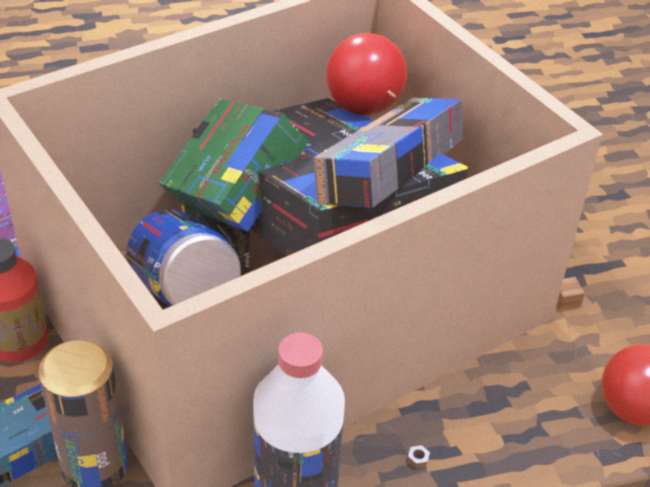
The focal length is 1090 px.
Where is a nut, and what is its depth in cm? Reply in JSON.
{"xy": [418, 452], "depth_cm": 90.3}
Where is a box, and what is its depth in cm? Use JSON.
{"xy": [387, 152], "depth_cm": 83.5}
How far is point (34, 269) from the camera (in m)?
0.935
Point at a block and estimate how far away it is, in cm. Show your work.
Position in the image: (570, 295)
Edge pixels: (567, 309), (575, 279)
Span in pixels = √((575 - 567)² + (309 - 279)²) = 31 px
Physical span ≈ 2.9 cm
Depth = focal length · physical span / span in pixels = 1090 · 2.9 / 31 = 102.0 cm
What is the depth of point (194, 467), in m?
0.828
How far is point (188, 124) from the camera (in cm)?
100.6
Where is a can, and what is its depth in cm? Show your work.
Position in the image: (84, 414)
Edge pixels: (49, 420), (120, 409)
Span in pixels = √((120 - 49)² + (420 - 409)²) = 72 px
Physical span ≈ 5.2 cm
Depth = focal length · physical span / span in pixels = 1090 · 5.2 / 72 = 78.7 cm
